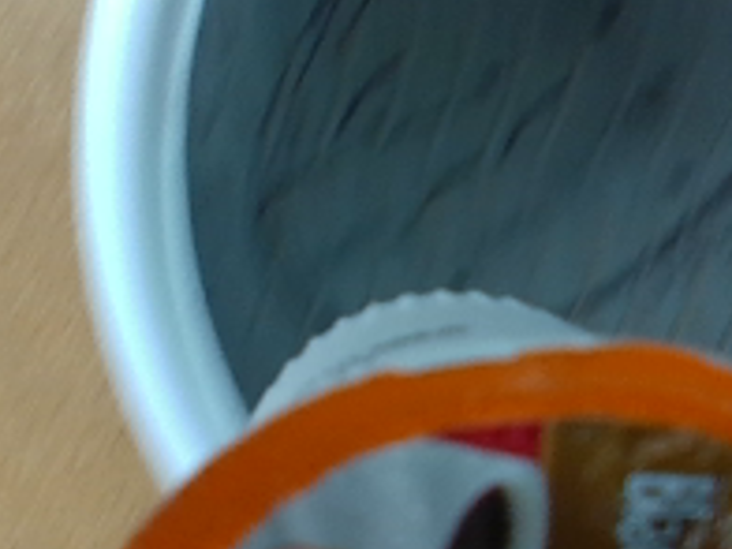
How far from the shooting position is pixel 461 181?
0.681ft

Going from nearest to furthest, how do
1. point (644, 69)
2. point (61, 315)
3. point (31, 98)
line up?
point (644, 69), point (31, 98), point (61, 315)

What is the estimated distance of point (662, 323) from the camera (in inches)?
8.57

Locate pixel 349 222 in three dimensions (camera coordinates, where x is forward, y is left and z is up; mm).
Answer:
(213, 3, 10)

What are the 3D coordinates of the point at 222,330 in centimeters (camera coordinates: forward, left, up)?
(22.7, 2.8, -1.1)

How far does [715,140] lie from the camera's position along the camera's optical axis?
0.200 metres

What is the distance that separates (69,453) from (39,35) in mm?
173

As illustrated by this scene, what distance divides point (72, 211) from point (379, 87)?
23.9 cm

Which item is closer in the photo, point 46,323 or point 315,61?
point 315,61

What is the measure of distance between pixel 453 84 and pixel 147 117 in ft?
0.178

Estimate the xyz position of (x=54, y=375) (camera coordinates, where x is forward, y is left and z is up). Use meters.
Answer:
(0.448, 0.121, -0.039)

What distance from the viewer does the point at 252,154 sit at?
0.208 meters

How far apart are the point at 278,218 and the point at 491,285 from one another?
4.2cm

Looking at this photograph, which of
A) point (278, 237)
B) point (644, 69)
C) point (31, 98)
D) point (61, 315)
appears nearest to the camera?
point (644, 69)

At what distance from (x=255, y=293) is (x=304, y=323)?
0.037 ft

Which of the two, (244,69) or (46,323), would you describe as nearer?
(244,69)

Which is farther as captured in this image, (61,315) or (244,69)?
(61,315)

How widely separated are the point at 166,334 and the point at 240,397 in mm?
23

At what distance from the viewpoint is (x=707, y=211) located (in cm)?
20.6

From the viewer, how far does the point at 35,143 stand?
40.3 centimetres

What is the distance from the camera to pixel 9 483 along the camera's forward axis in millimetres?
475

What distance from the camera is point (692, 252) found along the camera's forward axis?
0.210 m

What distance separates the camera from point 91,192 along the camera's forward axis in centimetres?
20.5
